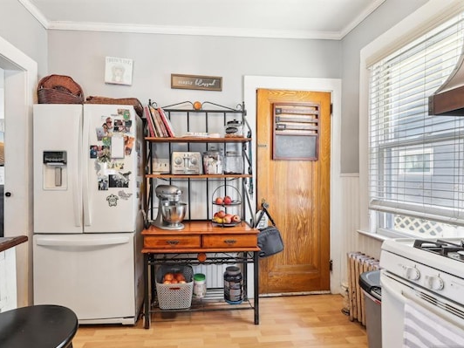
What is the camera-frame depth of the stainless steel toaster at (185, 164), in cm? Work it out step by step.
Edge pixels: (171, 163), (202, 163)
True span parallel to the image plane ≈ 27.4 cm
Apparent span = 202 − 171 = 31 px
Focal length ≈ 270 px
Depth = focal length × true span ÷ apparent span = 270 × 27.4 ÷ 31 = 238.6 cm
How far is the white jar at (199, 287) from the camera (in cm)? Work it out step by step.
Edge pixels: (199, 273), (199, 298)
True span parallel to the image plane ≈ 22.0 cm
Apparent span = 298 − 273 = 25 px
Depth = focal length × true span ÷ apparent span = 270 × 22.0 ÷ 25 = 237.6 cm
